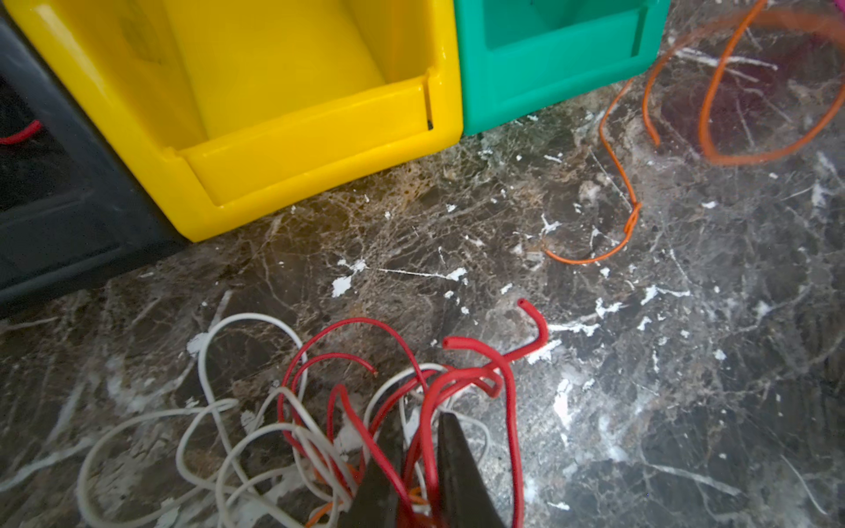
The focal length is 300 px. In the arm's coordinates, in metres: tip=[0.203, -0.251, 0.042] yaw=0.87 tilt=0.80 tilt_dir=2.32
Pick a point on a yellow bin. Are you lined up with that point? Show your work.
Yellow bin: at (315, 151)
Spot straight below the gripper: (419, 431)
Gap right in the image ≈ -0.040 m
Gap up in the image ≈ 0.092 m
Image right, in the arm's axes = (cos(yaw), sin(yaw)) = (cos(0.87), sin(0.87)) = (0.645, 0.764)
Image up, in the arm's axes = (-sin(yaw), cos(yaw)) = (-0.764, 0.645)
Move = gap right * image right + gap up * image up = -0.040 * (0.645, 0.764) + 0.092 * (-0.764, 0.645) = (-0.096, 0.029) m
Goal = tip + move = (0.203, -0.251) + (-0.096, 0.029) = (0.107, -0.222) m
Length of the move = sqrt((-0.096)^2 + 0.029^2) = 0.100 m
Lined up (within 0.02 m)? 0.100 >= 0.02, so no
